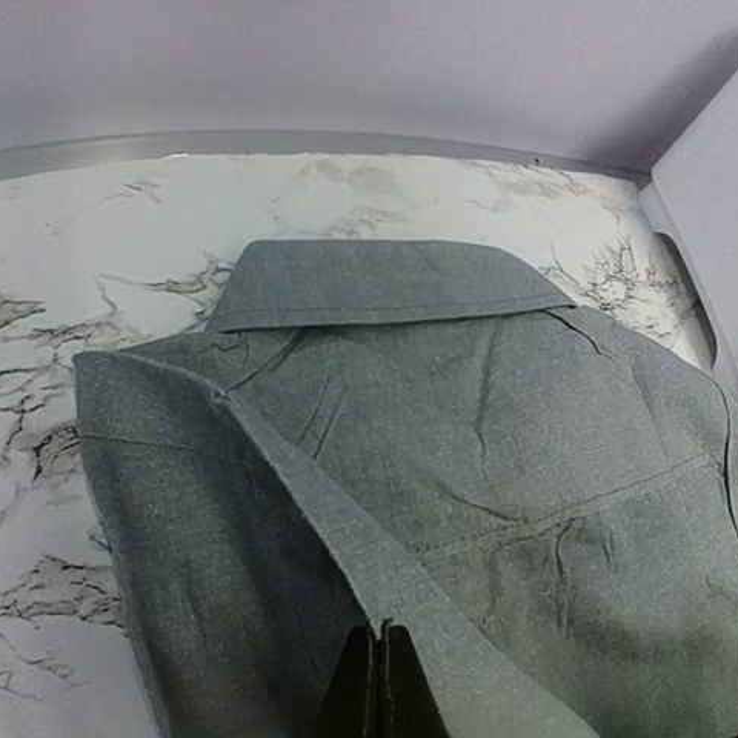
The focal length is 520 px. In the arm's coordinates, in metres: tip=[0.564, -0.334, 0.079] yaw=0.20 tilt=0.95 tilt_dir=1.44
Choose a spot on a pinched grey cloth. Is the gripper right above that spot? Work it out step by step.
Pinched grey cloth: at (398, 431)
Where the gripper would land: (306, 637)
Gap right in the picture ≈ 0.031 m
Gap up in the picture ≈ 0.069 m
Picture right, in the arm's axes = (cos(yaw), sin(yaw)) = (cos(0.20), sin(0.20)) = (0.980, 0.199)
Picture up, in the arm's axes = (-sin(yaw), cos(yaw)) = (-0.199, 0.980)
Move = gap right · picture right + gap up · picture up = 0.031 · (0.980, 0.199) + 0.069 · (-0.199, 0.980) = (0.017, 0.074) m
New position = tip + move = (0.564, -0.334) + (0.017, 0.074) = (0.581, -0.260) m
Distance to move = √(0.017² + 0.074²) = 0.076 m
Lined up (within 0.02 m)? 0.076 ≥ 0.02, so no
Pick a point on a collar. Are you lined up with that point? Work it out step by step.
Collar: at (289, 283)
Where the gripper would land: (306, 637)
Gap right in the picture ≈ -0.011 m
Gap up in the picture ≈ 0.118 m
Picture right, in the arm's axes = (cos(yaw), sin(yaw)) = (cos(0.20), sin(0.20)) = (0.980, 0.199)
Picture up, in the arm's axes = (-sin(yaw), cos(yaw)) = (-0.199, 0.980)
Move = gap right · picture right + gap up · picture up = -0.011 · (0.980, 0.199) + 0.118 · (-0.199, 0.980) = (-0.034, 0.113) m
New position = tip + move = (0.564, -0.334) + (-0.034, 0.113) = (0.530, -0.221) m
Distance to move = √((-0.034)² + 0.113²) = 0.118 m
Lined up (within 0.02 m)? 0.118 ≥ 0.02, so no
